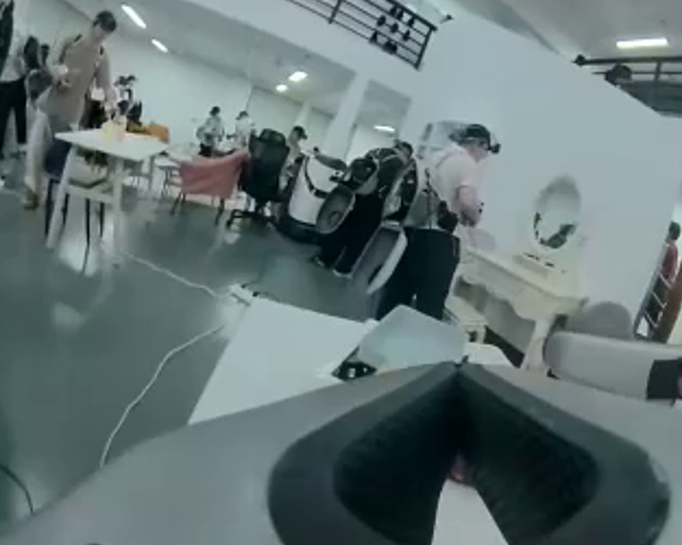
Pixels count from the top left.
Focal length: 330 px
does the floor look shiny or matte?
shiny, with light reflections

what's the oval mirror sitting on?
The oval mirror is on the cream-colored vanity table.

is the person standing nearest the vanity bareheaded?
no, wearing a dark cap or headgear

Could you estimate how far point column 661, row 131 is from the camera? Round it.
Point column 661, row 131 has a depth from the camera of 1.4 m.

